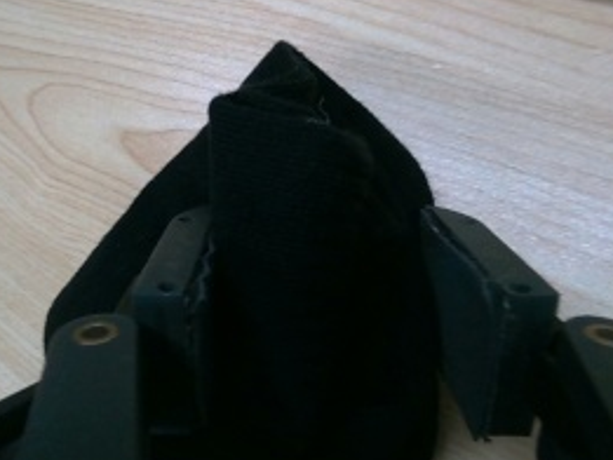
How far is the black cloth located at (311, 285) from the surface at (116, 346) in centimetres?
3.2 centimeters
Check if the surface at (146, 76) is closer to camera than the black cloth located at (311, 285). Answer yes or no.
no
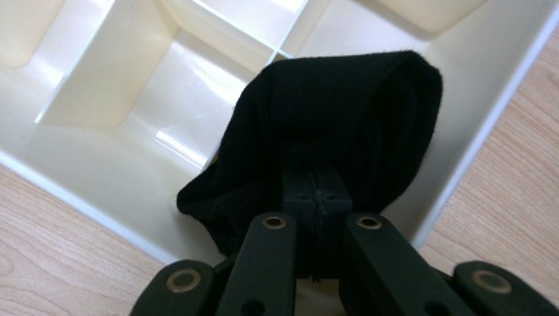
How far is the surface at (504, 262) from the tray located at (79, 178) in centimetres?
18.8 centimeters
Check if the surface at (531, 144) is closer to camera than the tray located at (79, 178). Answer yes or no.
no
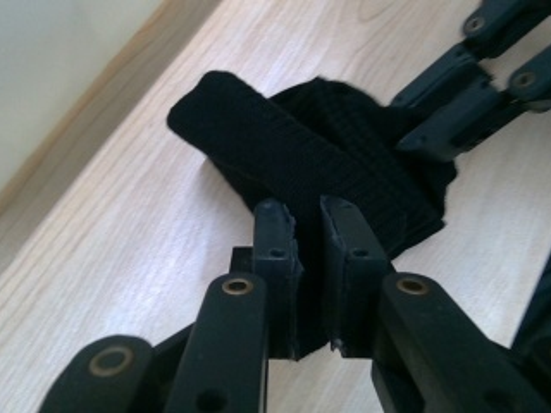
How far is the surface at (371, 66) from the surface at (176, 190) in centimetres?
11.6 centimeters
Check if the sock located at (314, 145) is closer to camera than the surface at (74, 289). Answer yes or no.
yes
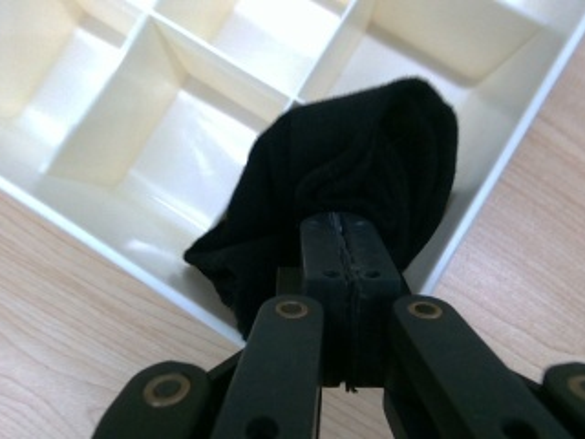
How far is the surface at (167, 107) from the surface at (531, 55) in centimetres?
13.9 centimeters
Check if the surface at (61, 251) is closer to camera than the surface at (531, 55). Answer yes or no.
no
